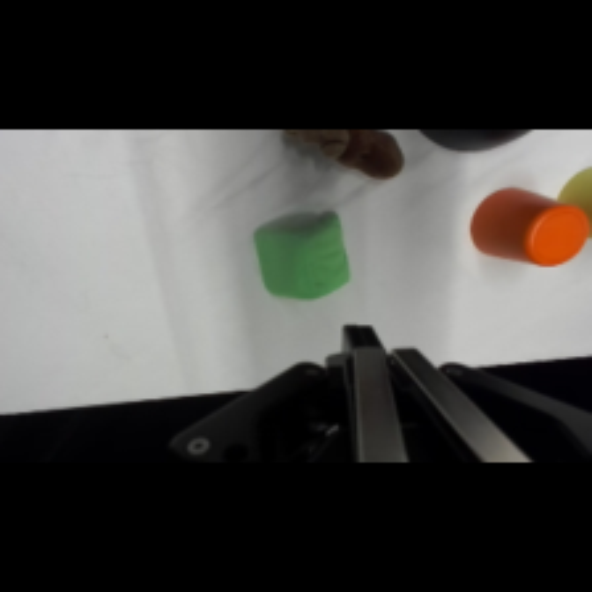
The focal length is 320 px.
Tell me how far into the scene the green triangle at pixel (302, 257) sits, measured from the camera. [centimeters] 32.1 cm, roughly.
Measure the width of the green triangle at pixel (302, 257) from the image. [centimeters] Somewhere near 9.5 cm.
